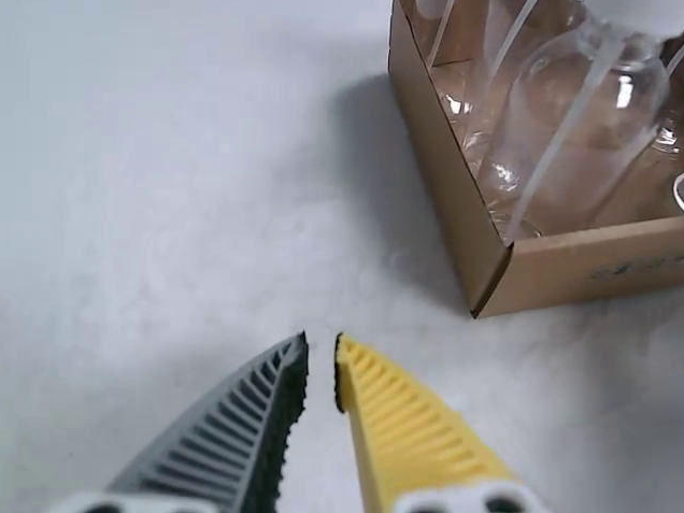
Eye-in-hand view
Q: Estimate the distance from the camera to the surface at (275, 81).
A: approximately 272 mm
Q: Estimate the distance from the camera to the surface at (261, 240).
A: approximately 220 mm
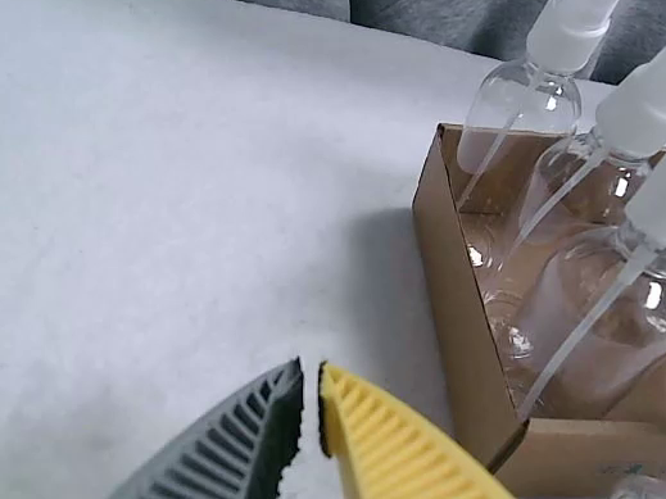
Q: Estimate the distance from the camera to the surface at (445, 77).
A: approximately 393 mm
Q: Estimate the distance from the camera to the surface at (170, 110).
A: approximately 328 mm
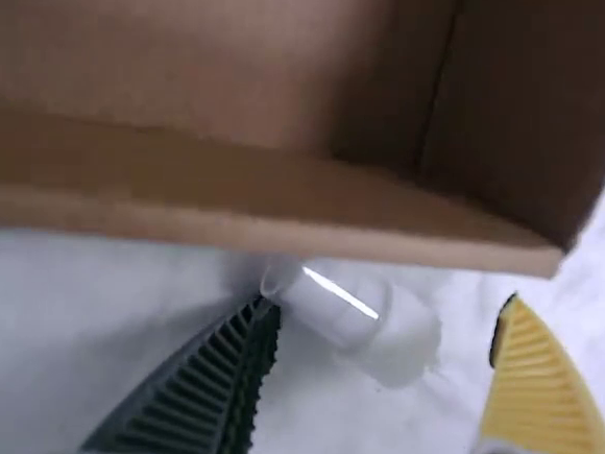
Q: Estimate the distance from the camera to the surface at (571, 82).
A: approximately 85 mm
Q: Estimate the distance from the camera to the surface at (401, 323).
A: approximately 128 mm
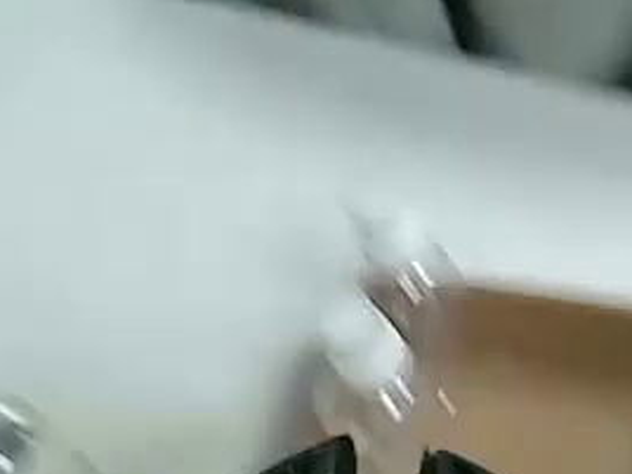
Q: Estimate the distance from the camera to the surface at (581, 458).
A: approximately 417 mm
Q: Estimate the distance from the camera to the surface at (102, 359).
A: approximately 497 mm
